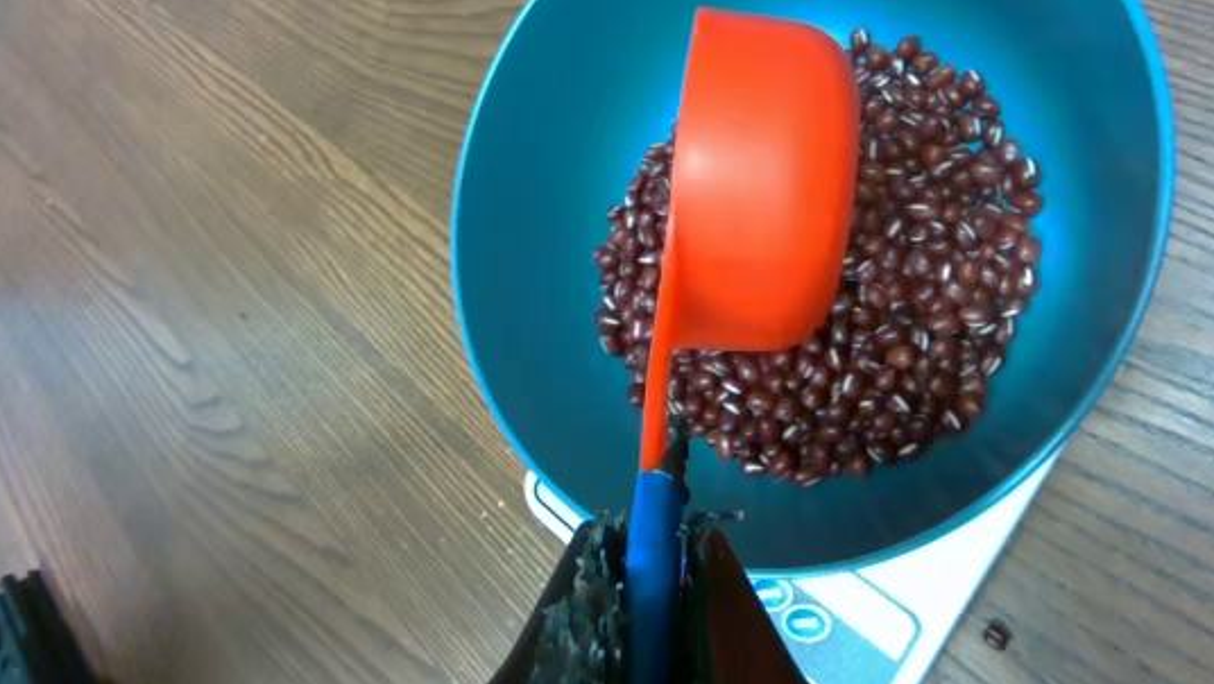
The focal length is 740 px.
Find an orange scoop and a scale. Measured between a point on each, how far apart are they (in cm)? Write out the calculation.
Orange scoop: pixel (762, 180), depth ≈ 11.2 cm
Scale: pixel (868, 617), depth ≈ 21.6 cm
Offset in the image plane ≈ 12.1 cm
Depth offset = 21.6 - 11.2 = 10.4 cm
Distance = sqrt(offset in the image plane^2 + depth offset^2) = sqrt(12.1^2 + 10.4^2) = 16.0 cm
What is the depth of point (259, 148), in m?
0.432
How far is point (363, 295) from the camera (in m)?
0.372
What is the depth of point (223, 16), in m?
0.470
